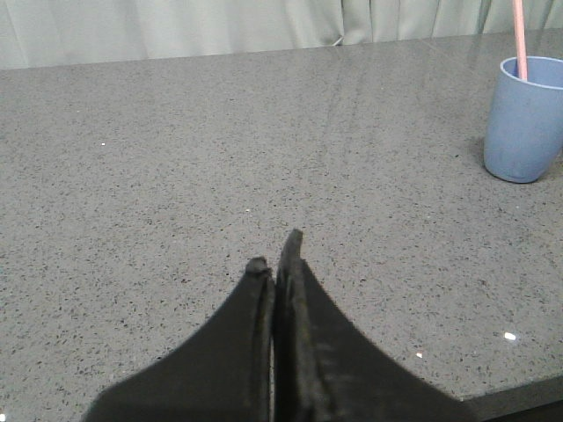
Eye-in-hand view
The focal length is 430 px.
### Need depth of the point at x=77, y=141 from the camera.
Depth: 0.509 m.

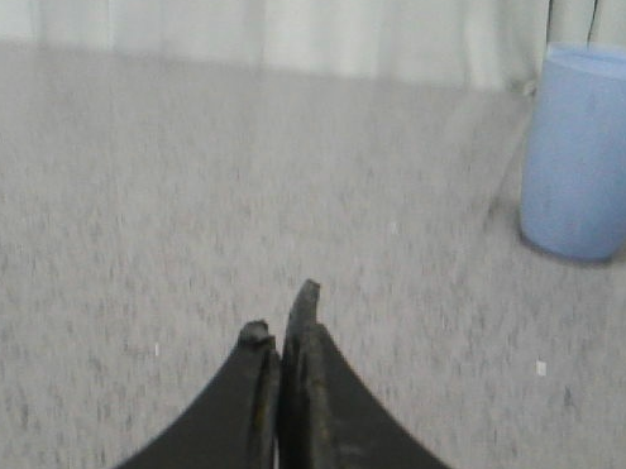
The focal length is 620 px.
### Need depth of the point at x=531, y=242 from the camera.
Depth: 0.380 m.

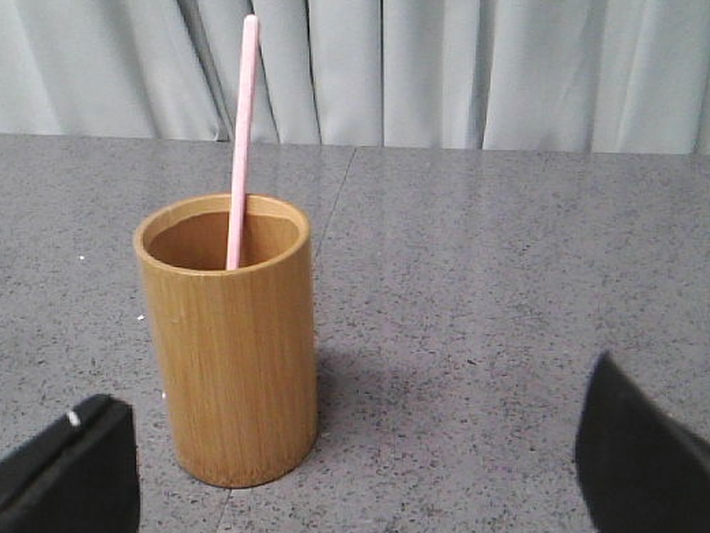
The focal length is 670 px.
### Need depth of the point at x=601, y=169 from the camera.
Depth: 0.676 m.

